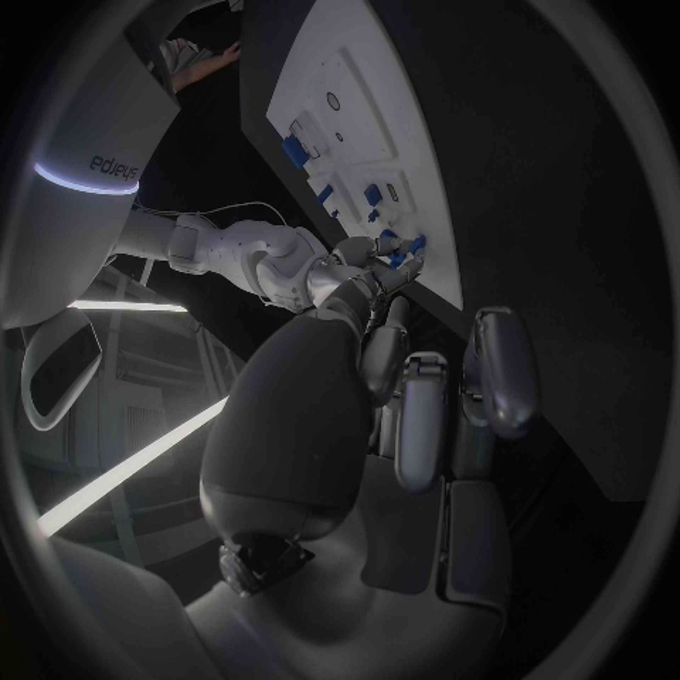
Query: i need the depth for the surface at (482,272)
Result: approx. 203 millimeters
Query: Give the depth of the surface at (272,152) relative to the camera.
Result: approx. 478 millimeters
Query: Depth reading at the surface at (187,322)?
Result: approx. 2565 millimeters
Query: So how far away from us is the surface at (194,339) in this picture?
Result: approx. 2635 millimeters
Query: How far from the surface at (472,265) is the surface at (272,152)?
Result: approx. 622 millimeters
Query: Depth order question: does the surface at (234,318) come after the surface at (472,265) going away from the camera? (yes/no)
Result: yes
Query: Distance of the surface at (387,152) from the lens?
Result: approx. 174 millimeters
